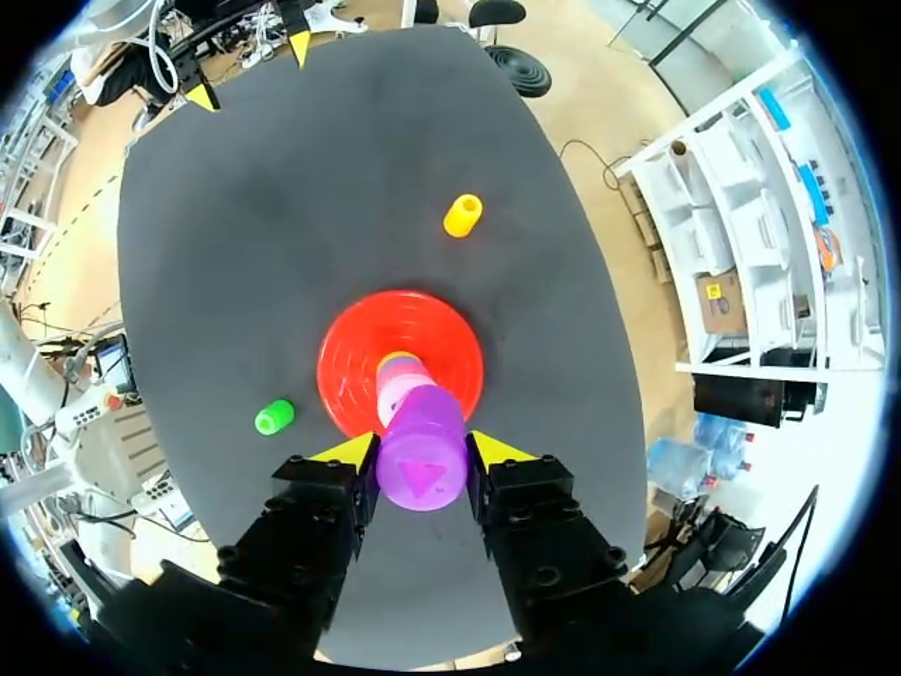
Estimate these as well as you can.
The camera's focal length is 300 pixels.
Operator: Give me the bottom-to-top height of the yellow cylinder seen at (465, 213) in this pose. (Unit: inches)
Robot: 2.0 inches.
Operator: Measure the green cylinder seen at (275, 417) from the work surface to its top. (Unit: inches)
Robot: 2.1 inches.
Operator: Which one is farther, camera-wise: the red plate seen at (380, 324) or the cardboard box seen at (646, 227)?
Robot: The cardboard box.
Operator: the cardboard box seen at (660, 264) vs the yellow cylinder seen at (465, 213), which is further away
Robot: The cardboard box.
